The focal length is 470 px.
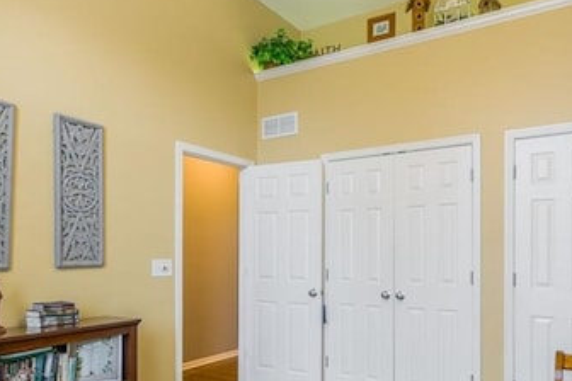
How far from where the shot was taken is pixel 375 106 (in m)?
3.83

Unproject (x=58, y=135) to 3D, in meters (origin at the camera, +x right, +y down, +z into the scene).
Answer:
(-1.33, -0.31, 3.00)

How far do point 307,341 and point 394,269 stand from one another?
100 cm

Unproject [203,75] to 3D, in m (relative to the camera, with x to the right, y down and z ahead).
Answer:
(-0.64, -0.90, 4.01)

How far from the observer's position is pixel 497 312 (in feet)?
9.97

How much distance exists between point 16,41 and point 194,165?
263 cm

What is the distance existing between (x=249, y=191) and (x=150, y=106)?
1197 millimetres

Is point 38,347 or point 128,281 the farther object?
point 128,281

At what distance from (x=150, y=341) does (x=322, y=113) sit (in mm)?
2296

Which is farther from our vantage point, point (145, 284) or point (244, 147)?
point (244, 147)

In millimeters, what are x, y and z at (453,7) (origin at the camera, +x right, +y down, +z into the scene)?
(1382, -1468, 3860)

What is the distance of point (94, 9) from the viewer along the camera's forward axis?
330 centimetres

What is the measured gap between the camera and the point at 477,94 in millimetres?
3342

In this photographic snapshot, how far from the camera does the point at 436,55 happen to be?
358cm

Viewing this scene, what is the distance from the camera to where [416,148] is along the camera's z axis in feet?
11.7

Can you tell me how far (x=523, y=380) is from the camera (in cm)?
289

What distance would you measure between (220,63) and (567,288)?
3.20 metres

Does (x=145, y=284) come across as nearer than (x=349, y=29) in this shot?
Yes

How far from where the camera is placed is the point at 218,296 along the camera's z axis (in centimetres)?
554

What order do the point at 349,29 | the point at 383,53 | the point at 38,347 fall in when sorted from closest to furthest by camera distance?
the point at 38,347
the point at 383,53
the point at 349,29

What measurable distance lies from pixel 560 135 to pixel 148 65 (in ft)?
9.50

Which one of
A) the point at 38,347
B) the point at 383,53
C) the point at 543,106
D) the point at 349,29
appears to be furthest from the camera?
the point at 349,29

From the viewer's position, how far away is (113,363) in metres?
2.83
